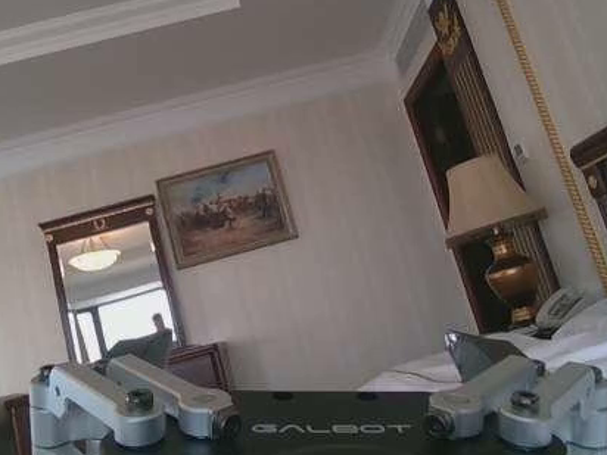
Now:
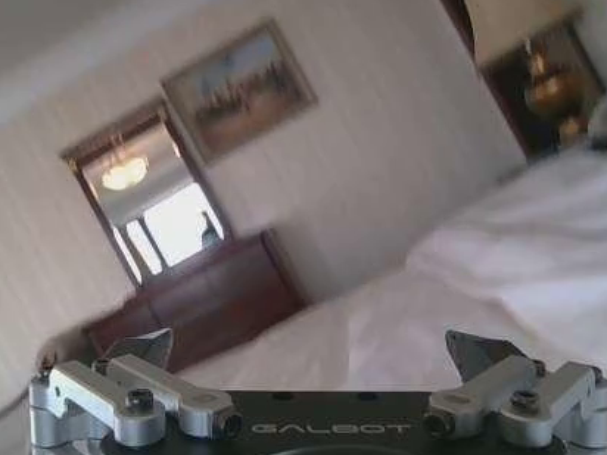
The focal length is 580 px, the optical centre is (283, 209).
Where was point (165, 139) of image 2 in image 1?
[145, 233]
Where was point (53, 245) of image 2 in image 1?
[4, 310]
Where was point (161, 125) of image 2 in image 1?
[145, 220]
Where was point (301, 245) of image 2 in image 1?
[248, 369]
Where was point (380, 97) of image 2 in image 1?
[356, 246]
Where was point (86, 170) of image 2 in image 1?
[60, 244]
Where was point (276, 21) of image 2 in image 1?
[276, 155]
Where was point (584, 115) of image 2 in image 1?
[535, 305]
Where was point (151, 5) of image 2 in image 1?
[167, 112]
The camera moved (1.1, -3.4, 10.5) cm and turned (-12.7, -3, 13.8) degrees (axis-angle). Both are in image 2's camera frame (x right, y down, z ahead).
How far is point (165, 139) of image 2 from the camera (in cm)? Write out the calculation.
Same point in image 1: (145, 233)
Lens distortion: small
Without the rotation = (145, 233) rotated by (12.7, 3, -13.8) degrees = (170, 134)
Parallax in x = 170 − 165 = 5 px, too small to triangulate
Estimated depth ≈ 341.6 cm
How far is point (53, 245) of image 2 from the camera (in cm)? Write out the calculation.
Same point in image 1: (4, 310)
Lens distortion: small
Without the rotation = (4, 310) rotated by (12.7, 3, -13.8) degrees = (62, 238)
Parallax in x = 62 − 53 = 9 px, too small to triangulate
Estimated depth ≈ 349.5 cm
